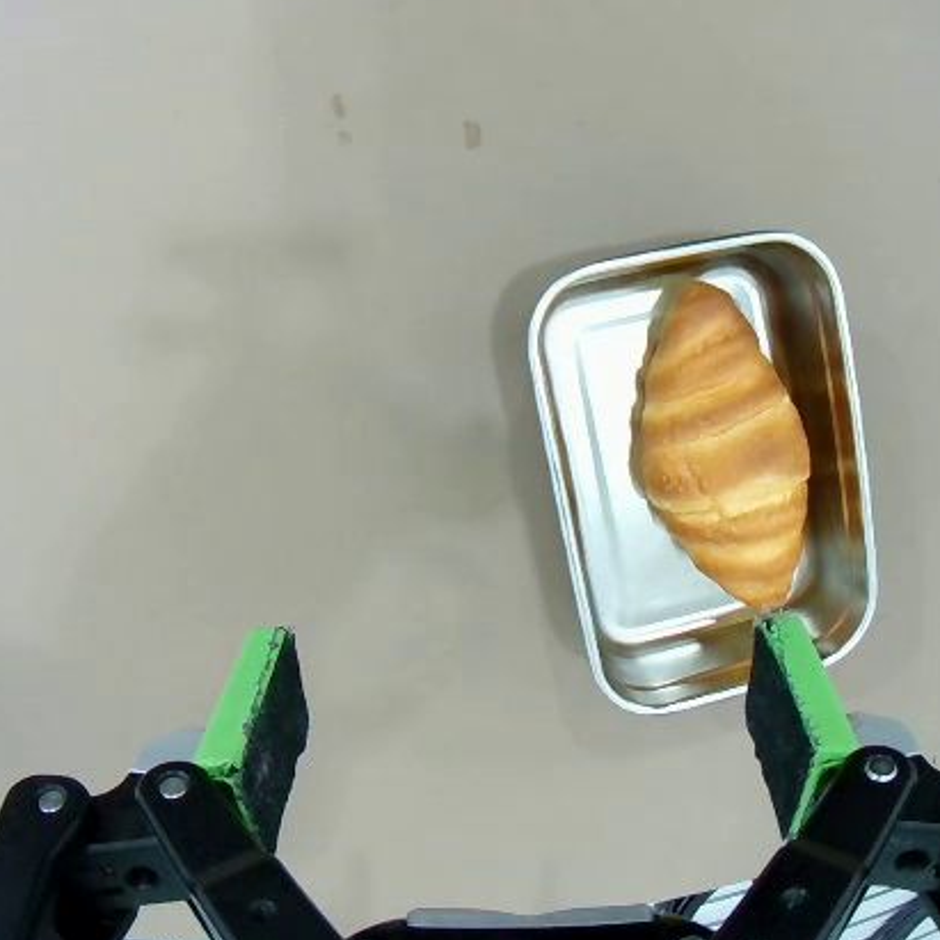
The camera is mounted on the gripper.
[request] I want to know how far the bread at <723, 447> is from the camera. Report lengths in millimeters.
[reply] Roughly 320 millimeters.
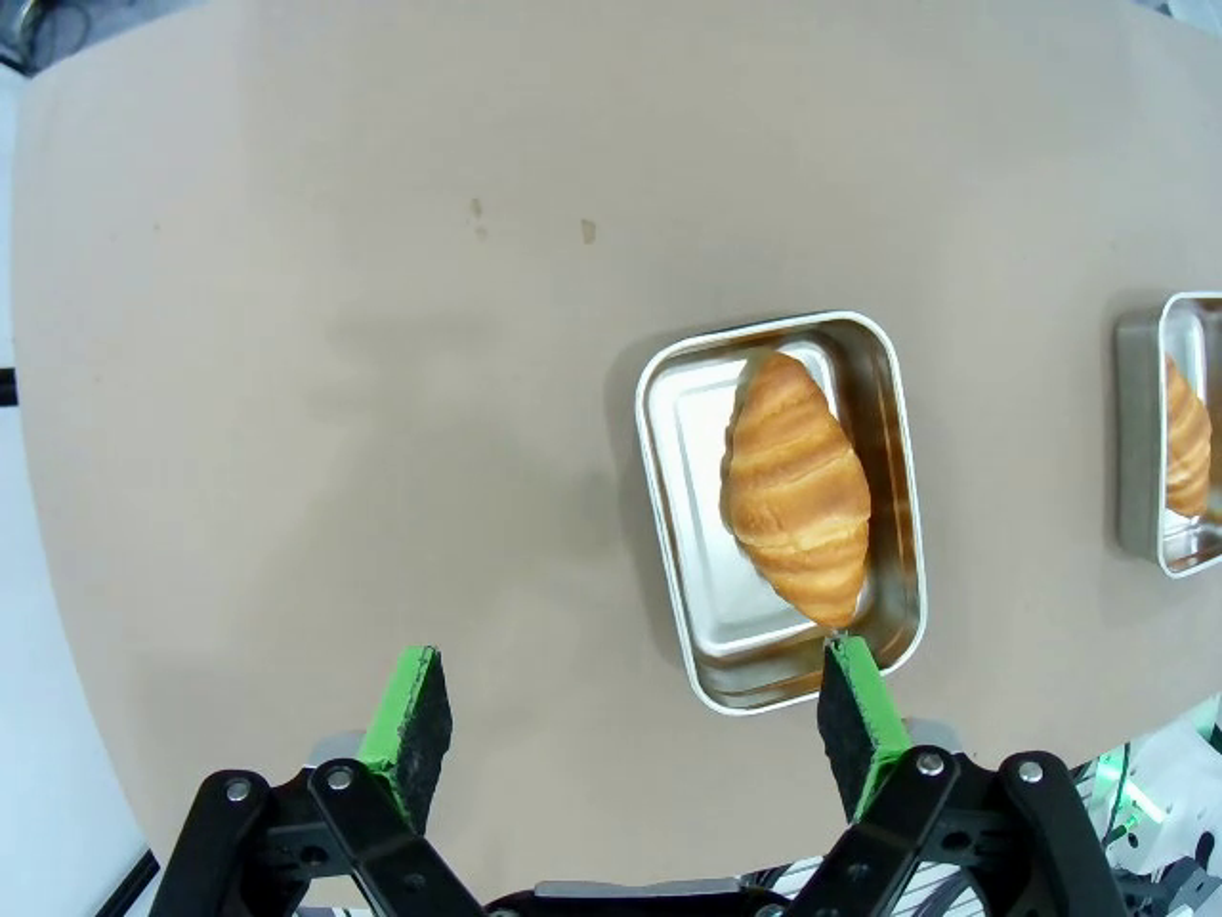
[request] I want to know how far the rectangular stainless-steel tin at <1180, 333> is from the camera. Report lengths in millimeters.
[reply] Roughly 371 millimeters.
